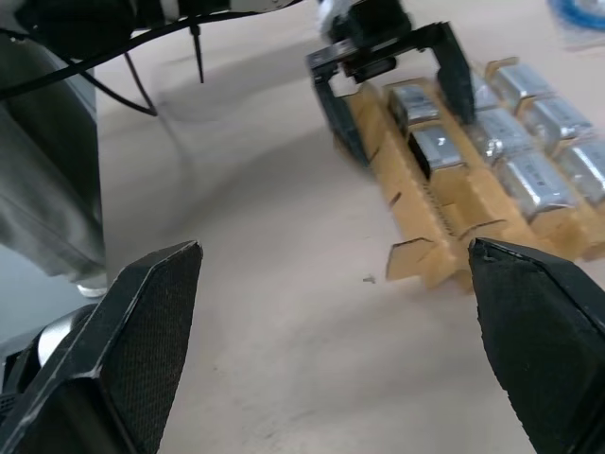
**Question:** nearer the camera? the surface at (417, 282) or the surface at (260, 204)
Format: JSON
**Answer:** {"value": "surface at (417, 282)"}

**Question:** how far the surface at (322, 357) from the surface at (480, 197)
[centimetres] Format: JSON
**Answer:** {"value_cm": 14.8}

**Question:** How far away does the surface at (181, 290) sit from the point where this was shot (centimetres)? Format: JSON
**Answer:** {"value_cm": 8.5}

**Question:** What distance is the surface at (406, 199) from the camera at (centimetres)? Format: JSON
**Answer:** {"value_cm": 26.0}

**Question:** Find the depth of the surface at (322, 357). [centimetres] Format: JSON
**Answer:** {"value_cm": 23.4}

**Question:** What is the Euclidean distance between the surface at (406, 199) and the surface at (334, 349) (centimetres)? Format: JSON
**Answer:** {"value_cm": 11.3}

